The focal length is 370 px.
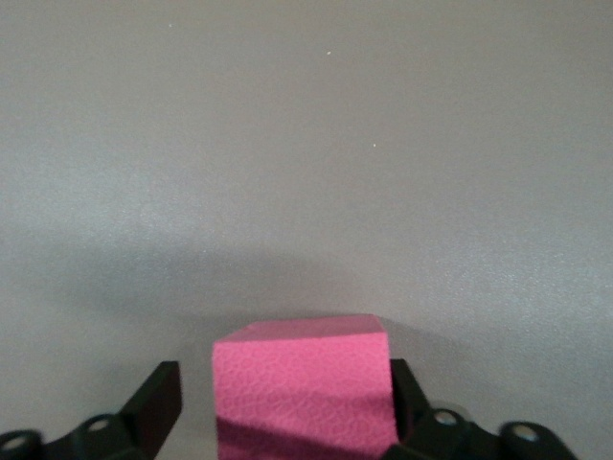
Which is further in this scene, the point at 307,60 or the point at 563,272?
the point at 307,60

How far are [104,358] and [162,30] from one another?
190 millimetres

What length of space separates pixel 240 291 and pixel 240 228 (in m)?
0.03

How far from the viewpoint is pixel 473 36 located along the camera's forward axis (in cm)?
19.7

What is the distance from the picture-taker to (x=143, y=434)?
11.5 cm

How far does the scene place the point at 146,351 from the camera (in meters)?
0.19

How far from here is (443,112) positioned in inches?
7.60

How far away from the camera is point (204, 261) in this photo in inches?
7.74

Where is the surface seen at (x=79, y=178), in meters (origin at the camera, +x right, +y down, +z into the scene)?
(-0.131, -0.030, 0.211)

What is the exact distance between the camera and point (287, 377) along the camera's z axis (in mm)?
126

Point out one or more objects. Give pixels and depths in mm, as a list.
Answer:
- bright pink block (302, 383): 125 mm

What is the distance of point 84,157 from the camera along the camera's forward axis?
0.698 ft

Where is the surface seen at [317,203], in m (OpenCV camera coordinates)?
(0.005, -0.015, 0.194)

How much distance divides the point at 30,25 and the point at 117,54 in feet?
0.21

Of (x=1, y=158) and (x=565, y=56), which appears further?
(x=1, y=158)

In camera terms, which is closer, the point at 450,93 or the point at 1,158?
the point at 450,93

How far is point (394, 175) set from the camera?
0.19 meters

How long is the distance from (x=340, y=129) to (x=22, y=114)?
0.629ft
